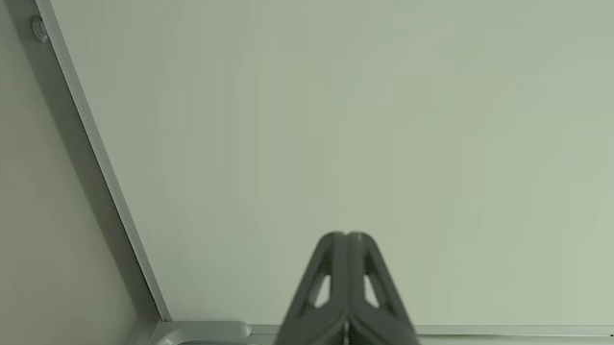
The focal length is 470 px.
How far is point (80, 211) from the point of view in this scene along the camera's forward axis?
793mm

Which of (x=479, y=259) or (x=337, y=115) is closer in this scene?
(x=337, y=115)

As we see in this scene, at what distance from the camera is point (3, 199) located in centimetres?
63.9

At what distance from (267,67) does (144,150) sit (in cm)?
23.6

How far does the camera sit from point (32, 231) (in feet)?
2.243

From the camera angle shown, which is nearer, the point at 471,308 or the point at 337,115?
the point at 337,115

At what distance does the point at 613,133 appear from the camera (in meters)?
0.603

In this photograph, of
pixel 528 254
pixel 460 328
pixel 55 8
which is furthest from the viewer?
pixel 460 328

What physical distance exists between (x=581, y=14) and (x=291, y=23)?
346 mm

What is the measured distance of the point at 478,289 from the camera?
778mm

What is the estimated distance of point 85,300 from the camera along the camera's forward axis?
0.782 meters

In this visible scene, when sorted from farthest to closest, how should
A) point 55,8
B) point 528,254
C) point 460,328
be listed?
point 460,328 > point 528,254 > point 55,8

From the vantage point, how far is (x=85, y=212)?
31.60 inches

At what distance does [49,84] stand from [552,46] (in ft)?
2.323

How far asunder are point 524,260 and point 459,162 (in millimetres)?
214

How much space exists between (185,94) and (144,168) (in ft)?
0.484

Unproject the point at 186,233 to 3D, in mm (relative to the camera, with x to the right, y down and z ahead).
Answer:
(-201, 103, 796)

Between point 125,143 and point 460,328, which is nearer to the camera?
point 125,143

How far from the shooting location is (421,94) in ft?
2.071

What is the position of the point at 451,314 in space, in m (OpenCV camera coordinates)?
(0.261, 0.256, 0.813)

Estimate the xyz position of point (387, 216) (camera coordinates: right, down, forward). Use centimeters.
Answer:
(12.8, 7.0, 73.2)

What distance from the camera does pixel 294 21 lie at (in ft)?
2.009

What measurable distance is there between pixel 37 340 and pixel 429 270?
61.2 centimetres
